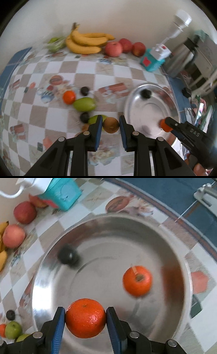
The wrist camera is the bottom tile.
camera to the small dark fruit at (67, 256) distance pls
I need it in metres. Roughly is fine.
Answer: 0.21 m
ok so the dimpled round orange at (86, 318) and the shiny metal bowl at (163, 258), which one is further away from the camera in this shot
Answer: The shiny metal bowl
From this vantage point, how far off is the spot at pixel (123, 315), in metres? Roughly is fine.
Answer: 0.17 m
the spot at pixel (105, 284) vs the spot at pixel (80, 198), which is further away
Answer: The spot at pixel (80, 198)
